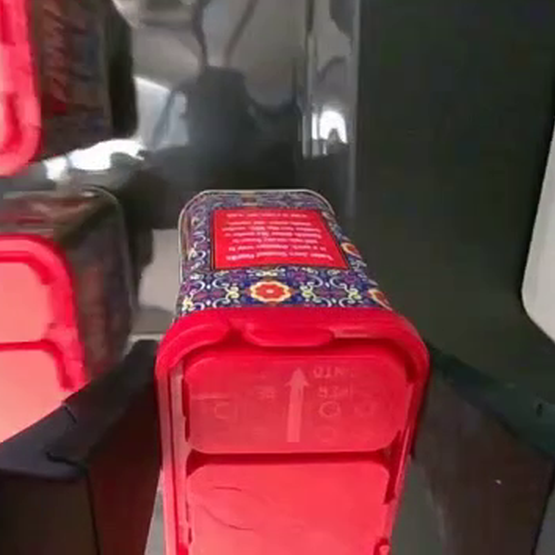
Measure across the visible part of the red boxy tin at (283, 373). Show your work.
Real span ≈ 4.6 cm
Endpoints: (157, 373), (427, 373)
Span in pixels = 427 - 157 = 270 px
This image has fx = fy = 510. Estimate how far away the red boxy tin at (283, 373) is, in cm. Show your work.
Depth = focal length · real span / span in pixels = 510 · 4.6 / 270 = 8.7 cm
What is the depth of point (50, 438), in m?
0.064
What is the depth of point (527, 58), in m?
0.187
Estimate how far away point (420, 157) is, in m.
0.197
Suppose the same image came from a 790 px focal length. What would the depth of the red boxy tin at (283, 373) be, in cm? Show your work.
Depth = focal length · real span / span in pixels = 790 · 4.6 / 270 = 13.5 cm
